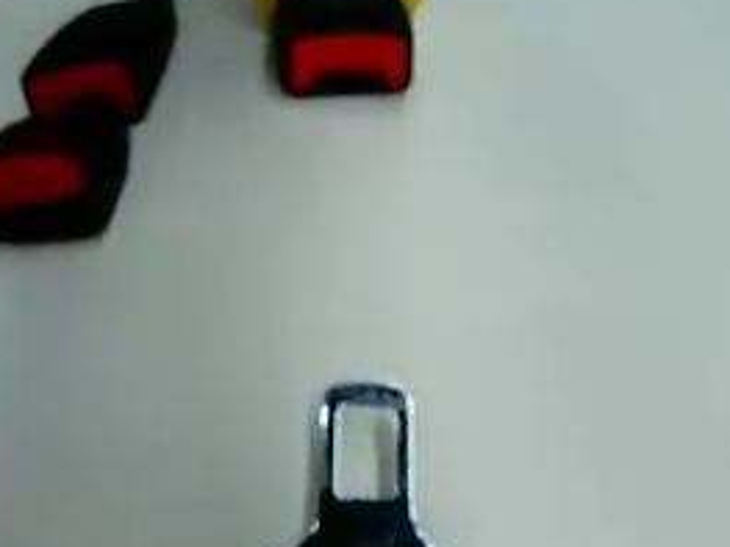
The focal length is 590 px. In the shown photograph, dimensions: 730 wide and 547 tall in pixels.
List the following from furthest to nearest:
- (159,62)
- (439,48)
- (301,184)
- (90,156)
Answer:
(439,48), (159,62), (301,184), (90,156)

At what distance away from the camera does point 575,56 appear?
25.5 cm

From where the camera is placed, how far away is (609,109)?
233 millimetres

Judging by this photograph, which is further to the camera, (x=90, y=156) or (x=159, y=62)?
(x=159, y=62)

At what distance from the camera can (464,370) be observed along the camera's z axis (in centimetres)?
15.9

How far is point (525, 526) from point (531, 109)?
0.532 ft

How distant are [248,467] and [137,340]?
51mm

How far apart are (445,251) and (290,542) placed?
99 mm

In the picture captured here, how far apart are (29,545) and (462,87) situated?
222mm

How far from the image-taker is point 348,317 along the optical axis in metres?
0.17

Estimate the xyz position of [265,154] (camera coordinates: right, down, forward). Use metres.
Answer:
(-0.035, -0.043, 0.204)

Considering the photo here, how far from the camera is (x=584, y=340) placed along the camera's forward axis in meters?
0.17

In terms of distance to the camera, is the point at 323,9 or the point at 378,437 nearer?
the point at 378,437

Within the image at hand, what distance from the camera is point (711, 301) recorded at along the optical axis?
178mm

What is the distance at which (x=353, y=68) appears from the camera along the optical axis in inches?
8.40

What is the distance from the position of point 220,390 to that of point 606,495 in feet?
0.35

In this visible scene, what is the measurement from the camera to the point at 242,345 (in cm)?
16.0

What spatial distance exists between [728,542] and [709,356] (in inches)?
2.36

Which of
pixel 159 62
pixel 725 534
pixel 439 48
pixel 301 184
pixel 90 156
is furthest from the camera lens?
pixel 439 48

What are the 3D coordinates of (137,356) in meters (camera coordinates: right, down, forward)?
(-0.065, 0.022, 0.157)

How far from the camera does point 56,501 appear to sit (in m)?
0.13

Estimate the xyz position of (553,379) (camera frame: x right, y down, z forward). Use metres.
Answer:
(0.054, 0.029, 0.158)

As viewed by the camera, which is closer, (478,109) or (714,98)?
(478,109)
